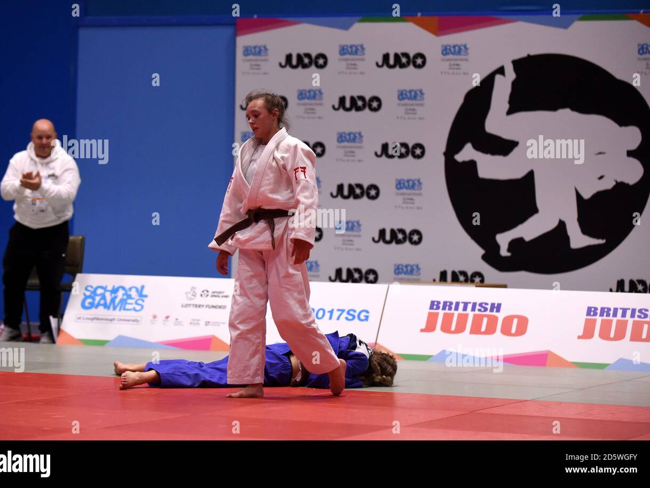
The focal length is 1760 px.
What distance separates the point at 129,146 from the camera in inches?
779

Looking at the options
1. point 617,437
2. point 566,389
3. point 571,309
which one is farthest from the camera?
point 571,309

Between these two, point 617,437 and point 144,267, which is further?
point 144,267

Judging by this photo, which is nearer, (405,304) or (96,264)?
(405,304)

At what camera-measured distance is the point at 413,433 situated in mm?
6728

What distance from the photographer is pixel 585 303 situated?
1313cm

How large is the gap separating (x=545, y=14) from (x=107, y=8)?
525cm

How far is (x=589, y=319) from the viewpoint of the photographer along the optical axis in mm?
13033

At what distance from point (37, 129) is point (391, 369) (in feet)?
20.3

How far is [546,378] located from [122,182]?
370 inches

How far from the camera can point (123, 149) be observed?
19833mm

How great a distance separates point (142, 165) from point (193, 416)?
489 inches

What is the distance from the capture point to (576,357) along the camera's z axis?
42.2 feet

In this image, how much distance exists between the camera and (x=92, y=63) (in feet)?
65.1

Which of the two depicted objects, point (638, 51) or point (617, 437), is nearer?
point (617, 437)

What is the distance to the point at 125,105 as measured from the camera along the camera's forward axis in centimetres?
1976

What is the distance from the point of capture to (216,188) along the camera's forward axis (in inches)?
768

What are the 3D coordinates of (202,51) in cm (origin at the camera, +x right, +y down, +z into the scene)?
(-136, -213, 1942)

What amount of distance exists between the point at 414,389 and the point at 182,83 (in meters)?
10.1

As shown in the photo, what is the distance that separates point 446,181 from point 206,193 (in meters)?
2.85

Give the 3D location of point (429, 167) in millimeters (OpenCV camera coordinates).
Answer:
(1097, -806, 18412)

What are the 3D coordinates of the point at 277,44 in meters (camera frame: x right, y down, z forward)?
(-0.50, -2.14, 18.84)

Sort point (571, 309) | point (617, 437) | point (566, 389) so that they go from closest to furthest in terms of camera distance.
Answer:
point (617, 437) < point (566, 389) < point (571, 309)
